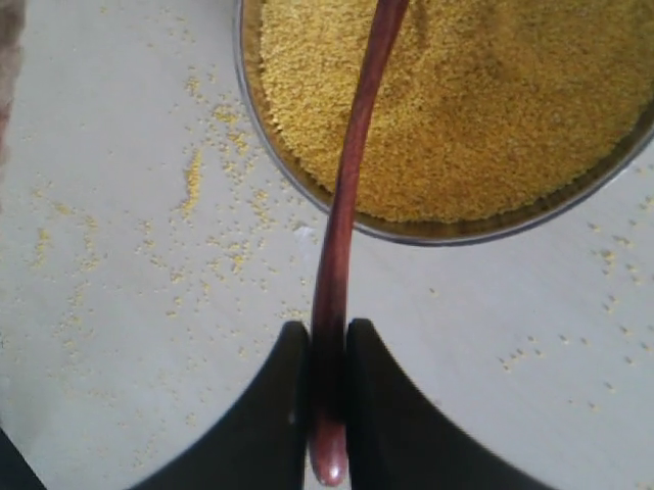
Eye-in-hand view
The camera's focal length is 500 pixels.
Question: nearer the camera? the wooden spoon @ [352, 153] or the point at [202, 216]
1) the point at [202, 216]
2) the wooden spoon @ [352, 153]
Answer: 2

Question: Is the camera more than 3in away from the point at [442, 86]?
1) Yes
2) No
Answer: 1

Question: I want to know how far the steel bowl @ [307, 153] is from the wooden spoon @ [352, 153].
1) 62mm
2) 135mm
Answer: 1

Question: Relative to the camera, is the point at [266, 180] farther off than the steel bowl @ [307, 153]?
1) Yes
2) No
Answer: 1

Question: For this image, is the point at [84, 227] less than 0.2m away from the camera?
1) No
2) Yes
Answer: 1

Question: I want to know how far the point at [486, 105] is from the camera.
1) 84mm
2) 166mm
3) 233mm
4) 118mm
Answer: 2

